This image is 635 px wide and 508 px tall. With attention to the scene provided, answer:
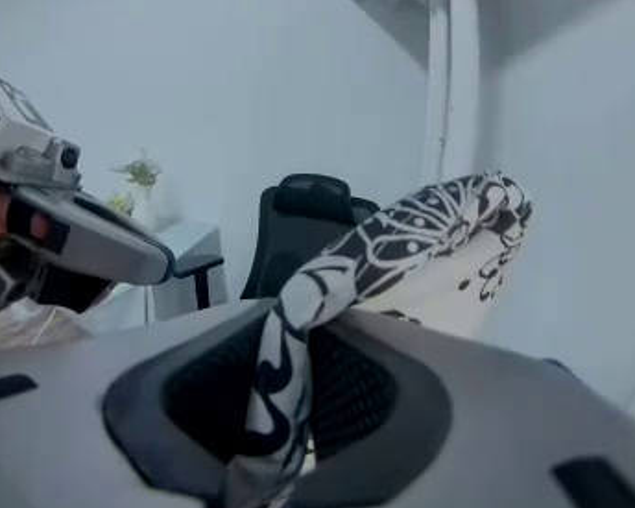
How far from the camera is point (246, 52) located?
1.065 m

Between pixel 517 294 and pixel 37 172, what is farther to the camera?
pixel 517 294

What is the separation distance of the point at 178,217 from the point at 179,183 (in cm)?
17.1

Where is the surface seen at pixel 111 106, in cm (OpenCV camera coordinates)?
(-112.0, -73.5, 111.3)

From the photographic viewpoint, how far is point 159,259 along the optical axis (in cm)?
16.8

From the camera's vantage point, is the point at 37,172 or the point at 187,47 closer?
the point at 37,172

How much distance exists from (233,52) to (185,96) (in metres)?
0.333

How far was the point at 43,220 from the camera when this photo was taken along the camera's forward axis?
0.123 m

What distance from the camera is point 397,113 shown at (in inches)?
46.77

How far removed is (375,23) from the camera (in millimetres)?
1038

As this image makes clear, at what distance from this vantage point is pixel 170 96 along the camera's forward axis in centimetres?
111.6

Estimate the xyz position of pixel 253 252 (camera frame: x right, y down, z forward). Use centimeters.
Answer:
(-30.8, -0.2, 136.2)

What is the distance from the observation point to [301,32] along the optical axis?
104.3 cm

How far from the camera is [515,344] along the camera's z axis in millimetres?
723

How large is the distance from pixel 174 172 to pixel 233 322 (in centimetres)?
139.2

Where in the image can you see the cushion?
(281, 375)

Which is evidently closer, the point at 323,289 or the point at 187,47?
the point at 323,289

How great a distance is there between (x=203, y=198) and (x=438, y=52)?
119.9 cm
